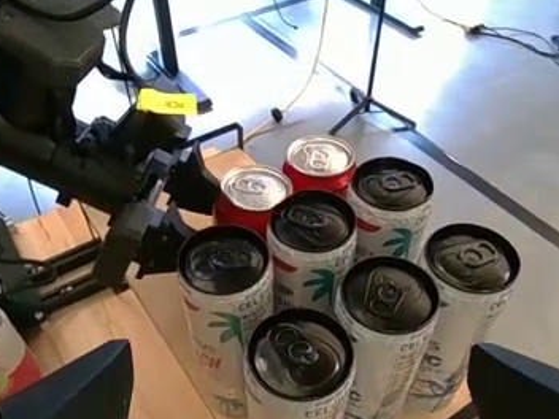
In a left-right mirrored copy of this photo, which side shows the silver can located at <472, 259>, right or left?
left
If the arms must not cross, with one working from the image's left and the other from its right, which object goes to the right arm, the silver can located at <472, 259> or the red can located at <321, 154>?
the silver can
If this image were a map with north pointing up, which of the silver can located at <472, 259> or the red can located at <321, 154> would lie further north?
the red can
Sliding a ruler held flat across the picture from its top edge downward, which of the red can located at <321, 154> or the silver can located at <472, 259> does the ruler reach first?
the red can
